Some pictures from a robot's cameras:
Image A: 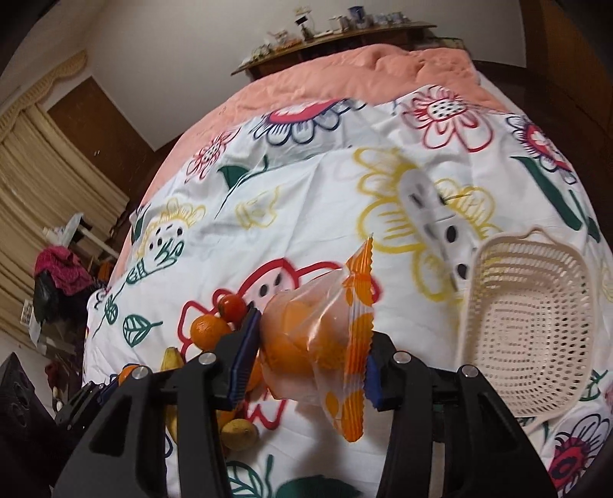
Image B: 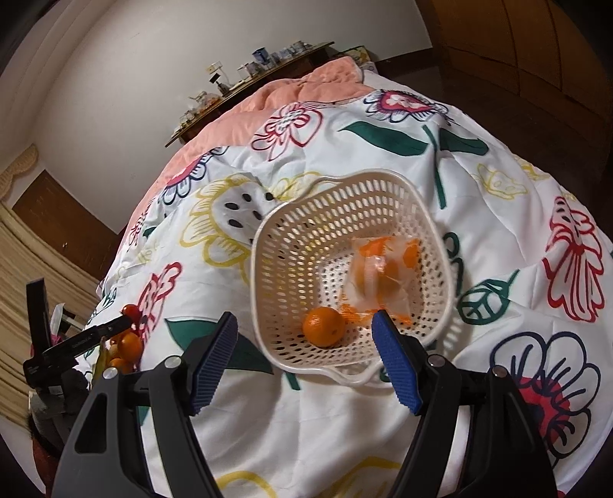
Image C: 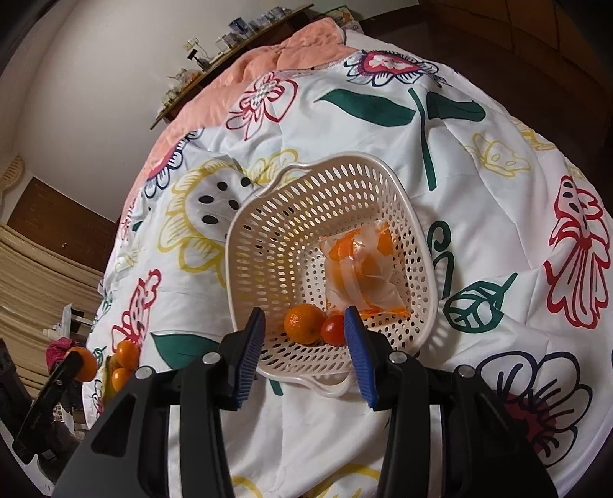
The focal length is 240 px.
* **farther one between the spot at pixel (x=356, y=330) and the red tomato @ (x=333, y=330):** the red tomato @ (x=333, y=330)
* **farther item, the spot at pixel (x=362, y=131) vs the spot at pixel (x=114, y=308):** the spot at pixel (x=114, y=308)
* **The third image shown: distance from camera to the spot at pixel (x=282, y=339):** 0.7 feet
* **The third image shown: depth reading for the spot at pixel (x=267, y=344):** 0.7 feet
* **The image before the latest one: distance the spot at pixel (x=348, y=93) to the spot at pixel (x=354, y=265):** 2.1 feet
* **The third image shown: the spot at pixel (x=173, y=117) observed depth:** 6.6 feet
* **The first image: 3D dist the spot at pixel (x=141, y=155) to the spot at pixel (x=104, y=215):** 3.9 feet
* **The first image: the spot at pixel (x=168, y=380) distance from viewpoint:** 0.2 feet
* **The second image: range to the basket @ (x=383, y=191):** 0.7 feet
